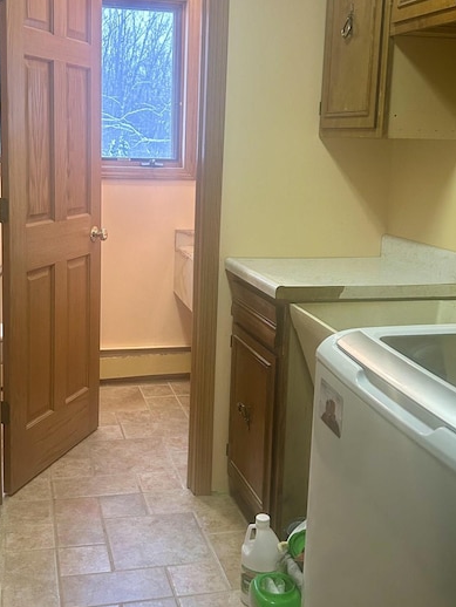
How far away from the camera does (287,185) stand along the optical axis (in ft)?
8.68

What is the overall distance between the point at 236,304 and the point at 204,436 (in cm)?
55

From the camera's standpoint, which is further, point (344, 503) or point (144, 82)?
point (144, 82)

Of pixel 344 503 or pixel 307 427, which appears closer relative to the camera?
pixel 344 503

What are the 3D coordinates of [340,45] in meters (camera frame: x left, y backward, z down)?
(-0.40, -2.43, -0.92)

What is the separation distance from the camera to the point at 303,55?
2557 mm

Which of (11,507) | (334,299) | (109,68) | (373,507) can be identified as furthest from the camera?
(109,68)

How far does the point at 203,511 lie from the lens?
2699mm

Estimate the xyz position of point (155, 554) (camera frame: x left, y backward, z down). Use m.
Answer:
(0.25, -2.42, 0.85)

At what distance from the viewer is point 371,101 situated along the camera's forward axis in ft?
7.45

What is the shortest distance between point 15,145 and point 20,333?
0.71 metres

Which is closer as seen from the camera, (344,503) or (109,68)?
(344,503)

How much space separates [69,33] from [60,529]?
6.28 feet

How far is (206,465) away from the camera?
110 inches

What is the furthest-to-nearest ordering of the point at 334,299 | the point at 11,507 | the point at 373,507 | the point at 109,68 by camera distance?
1. the point at 109,68
2. the point at 11,507
3. the point at 334,299
4. the point at 373,507

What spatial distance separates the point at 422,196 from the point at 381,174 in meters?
0.24

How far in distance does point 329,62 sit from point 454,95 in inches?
19.4

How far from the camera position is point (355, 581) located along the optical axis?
4.32 feet

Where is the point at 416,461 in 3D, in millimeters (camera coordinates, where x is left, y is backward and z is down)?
(-288, -1096, 240)

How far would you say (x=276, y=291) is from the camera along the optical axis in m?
2.18

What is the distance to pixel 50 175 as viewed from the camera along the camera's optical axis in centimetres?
269

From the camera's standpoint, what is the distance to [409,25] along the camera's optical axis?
2.06 m

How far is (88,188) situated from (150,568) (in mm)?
1564
